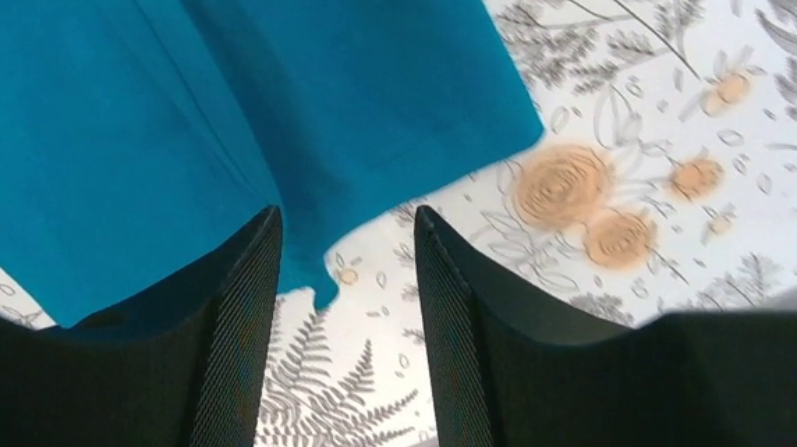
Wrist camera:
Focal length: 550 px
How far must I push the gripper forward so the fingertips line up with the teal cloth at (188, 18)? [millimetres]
About 63 mm along the axis.
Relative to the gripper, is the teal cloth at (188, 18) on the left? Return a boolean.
true
